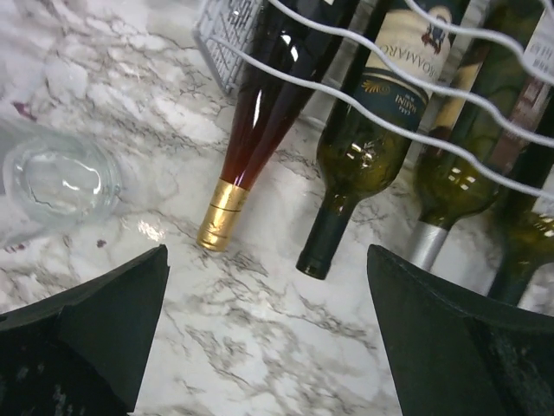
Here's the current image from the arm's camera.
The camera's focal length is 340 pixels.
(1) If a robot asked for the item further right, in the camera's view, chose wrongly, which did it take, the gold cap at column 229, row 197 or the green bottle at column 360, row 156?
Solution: the gold cap
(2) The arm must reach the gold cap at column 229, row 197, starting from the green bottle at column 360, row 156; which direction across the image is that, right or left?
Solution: left
